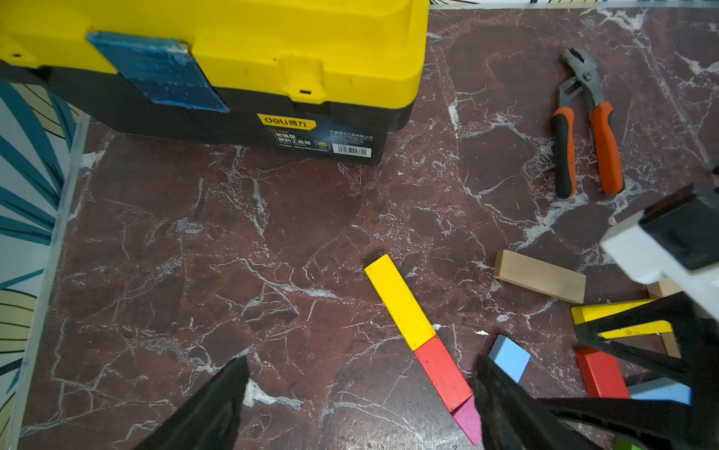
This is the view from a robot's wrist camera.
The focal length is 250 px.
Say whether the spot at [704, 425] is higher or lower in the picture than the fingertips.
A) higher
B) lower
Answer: B
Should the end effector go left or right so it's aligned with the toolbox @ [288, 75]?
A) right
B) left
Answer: B
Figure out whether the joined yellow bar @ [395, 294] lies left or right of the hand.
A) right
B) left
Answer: A
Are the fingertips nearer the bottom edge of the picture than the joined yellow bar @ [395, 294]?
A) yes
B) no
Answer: A
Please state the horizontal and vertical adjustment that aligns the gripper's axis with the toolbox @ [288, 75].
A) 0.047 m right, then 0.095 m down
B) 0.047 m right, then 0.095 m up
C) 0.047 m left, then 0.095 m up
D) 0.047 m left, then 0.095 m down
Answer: C
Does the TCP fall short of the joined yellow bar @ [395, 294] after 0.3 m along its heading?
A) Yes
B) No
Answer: B
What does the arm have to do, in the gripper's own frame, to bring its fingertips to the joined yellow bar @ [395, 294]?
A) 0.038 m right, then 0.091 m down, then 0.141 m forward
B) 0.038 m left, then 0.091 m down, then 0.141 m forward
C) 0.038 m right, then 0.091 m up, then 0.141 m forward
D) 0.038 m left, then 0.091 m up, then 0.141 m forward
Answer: A
